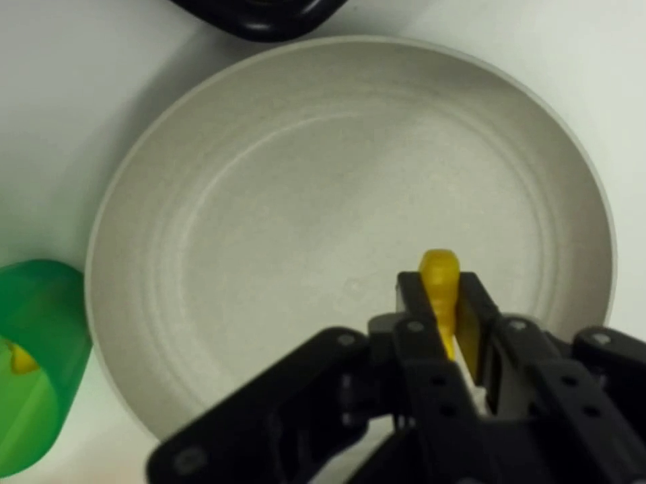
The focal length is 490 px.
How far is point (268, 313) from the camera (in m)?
0.263
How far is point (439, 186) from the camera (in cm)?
24.6
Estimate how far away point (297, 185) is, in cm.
23.9
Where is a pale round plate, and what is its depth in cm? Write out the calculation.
Pixel: (361, 152)
Edge pixels: (87, 276), (582, 152)
Apparent span = √((582 - 87)² + (276 - 152)²) = 510 px
Actual span ≈ 23.1 cm
Distance = focal length × actual span / apparent span = 490 × 23.1 / 510 = 22.2 cm
